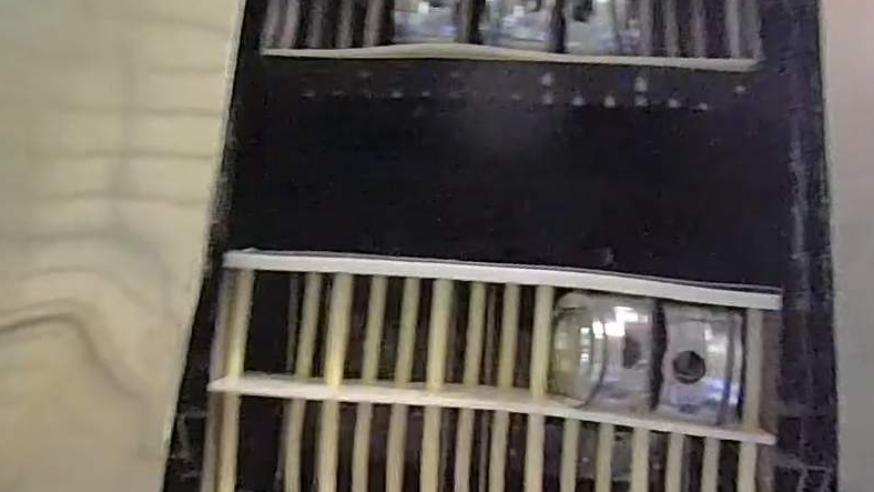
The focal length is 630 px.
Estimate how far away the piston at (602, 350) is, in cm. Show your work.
Opposite edges: (602, 294), (602, 407)
Real size ≈ 8.6 cm
Size in pixels = 407 − 294 = 113 px
Depth = focal length × real size / size in pixels = 630 × 8.6 / 113 = 47.9 cm
